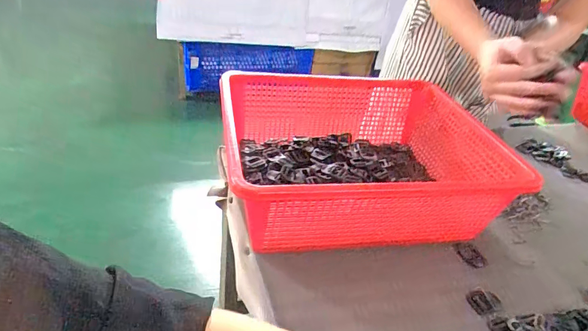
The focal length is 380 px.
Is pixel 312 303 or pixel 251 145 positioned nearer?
pixel 312 303

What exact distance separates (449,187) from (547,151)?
1.784ft

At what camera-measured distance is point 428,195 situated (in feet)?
1.459

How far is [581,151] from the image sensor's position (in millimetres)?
932

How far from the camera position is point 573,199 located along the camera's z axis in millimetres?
693

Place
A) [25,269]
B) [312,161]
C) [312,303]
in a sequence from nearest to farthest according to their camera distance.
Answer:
[25,269] → [312,303] → [312,161]

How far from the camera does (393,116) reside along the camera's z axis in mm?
744

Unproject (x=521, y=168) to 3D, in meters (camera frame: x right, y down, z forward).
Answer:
(0.277, 0.004, 0.466)

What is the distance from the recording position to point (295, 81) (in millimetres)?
665

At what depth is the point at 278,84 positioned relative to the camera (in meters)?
0.666

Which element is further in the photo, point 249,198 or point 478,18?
point 478,18

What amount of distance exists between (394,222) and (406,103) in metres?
0.331

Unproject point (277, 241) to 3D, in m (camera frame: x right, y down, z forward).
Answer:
(-0.020, 0.094, 0.470)

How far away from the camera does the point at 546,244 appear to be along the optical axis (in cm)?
58.4

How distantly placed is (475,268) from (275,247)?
272 mm

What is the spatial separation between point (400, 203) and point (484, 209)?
12.8cm

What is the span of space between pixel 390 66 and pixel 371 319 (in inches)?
26.68

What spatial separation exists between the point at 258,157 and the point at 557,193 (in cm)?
55.1

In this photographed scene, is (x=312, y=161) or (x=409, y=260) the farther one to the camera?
(x=312, y=161)

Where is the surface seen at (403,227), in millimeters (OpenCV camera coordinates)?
(140, 80, 491)

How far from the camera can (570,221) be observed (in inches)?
25.26

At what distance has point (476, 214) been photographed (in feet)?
1.643

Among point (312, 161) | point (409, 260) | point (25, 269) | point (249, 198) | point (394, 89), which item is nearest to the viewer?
point (25, 269)
